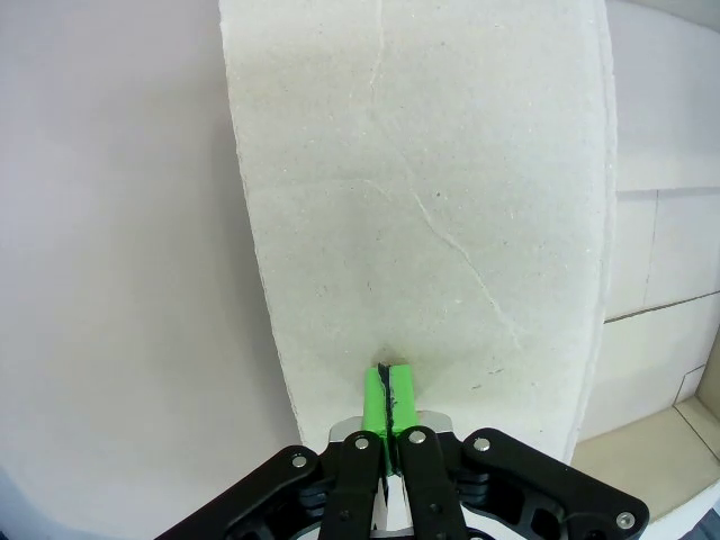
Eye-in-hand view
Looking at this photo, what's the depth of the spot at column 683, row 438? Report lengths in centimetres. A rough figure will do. 27 centimeters
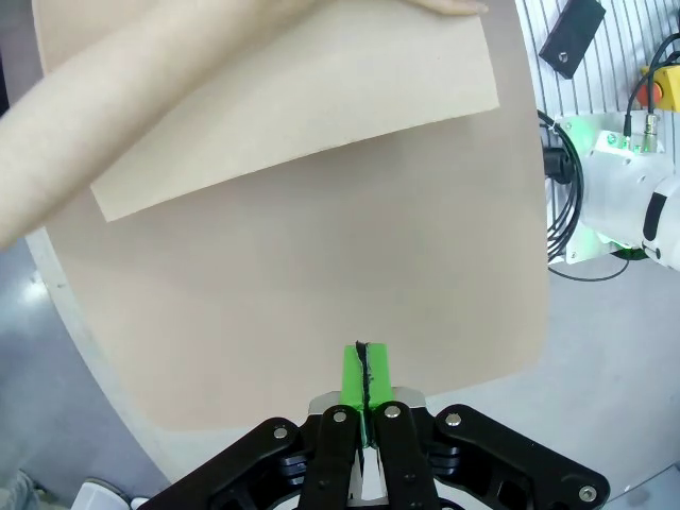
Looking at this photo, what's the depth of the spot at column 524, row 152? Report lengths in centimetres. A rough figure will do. 36 centimeters
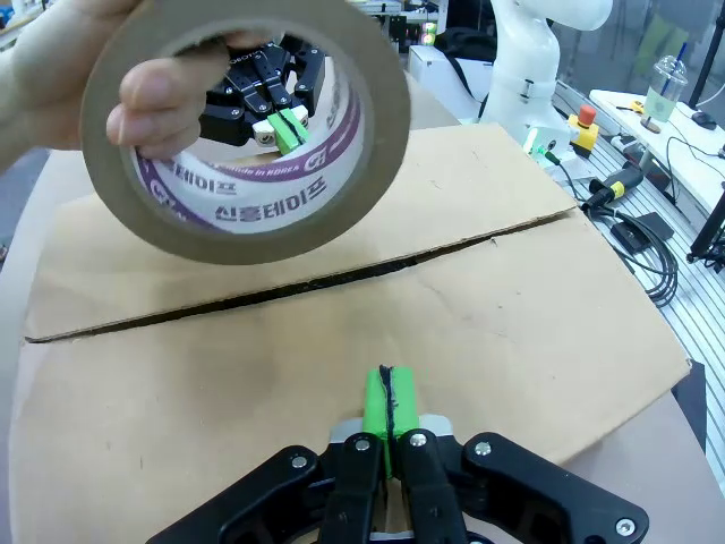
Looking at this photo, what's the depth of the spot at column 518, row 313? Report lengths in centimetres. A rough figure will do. 19 centimeters
